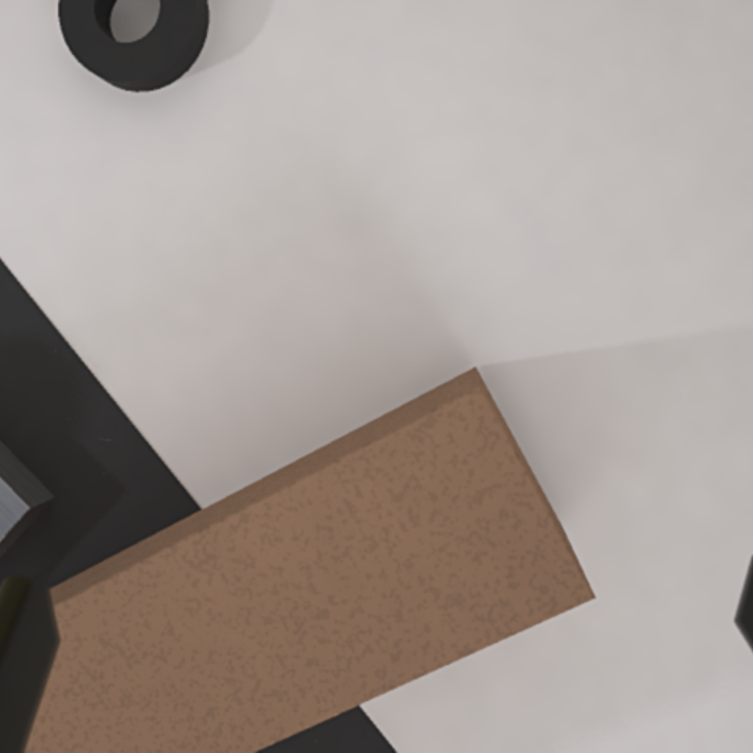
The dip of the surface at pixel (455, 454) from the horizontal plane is 0 deg.
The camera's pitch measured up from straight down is 7 deg.
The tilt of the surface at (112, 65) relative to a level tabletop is 0 deg.
